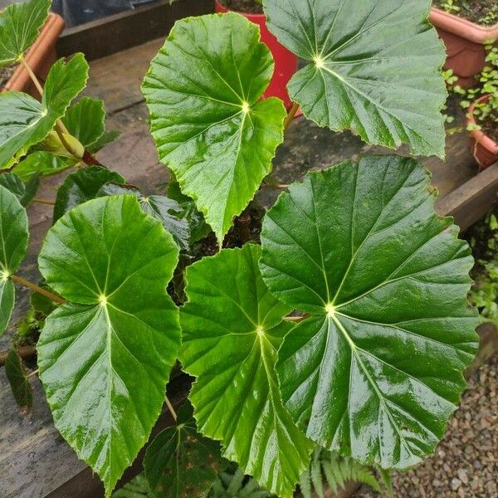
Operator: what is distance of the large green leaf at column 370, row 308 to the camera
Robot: around 666 millimetres
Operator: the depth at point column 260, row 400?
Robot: around 671 millimetres
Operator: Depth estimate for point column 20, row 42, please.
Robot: around 758 millimetres
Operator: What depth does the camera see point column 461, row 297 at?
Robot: around 653 millimetres
